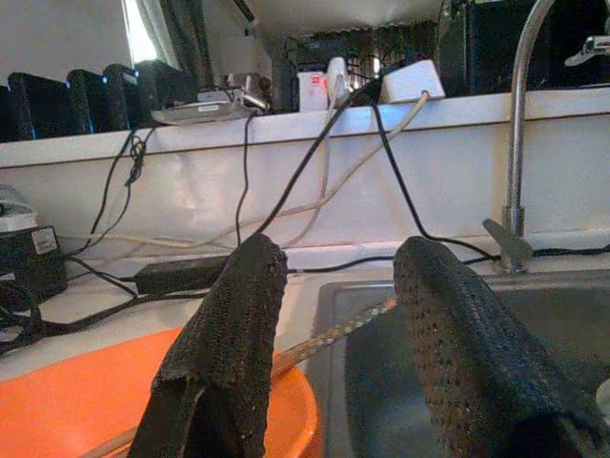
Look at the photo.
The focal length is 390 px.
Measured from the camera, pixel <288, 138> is 55.3 cm away.
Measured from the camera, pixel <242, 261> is 8.6 cm away.
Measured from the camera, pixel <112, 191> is 61.1 cm away.
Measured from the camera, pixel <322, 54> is 57.7 cm away.
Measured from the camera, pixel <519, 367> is 5.8 cm away.
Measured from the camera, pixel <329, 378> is 33.6 cm away.
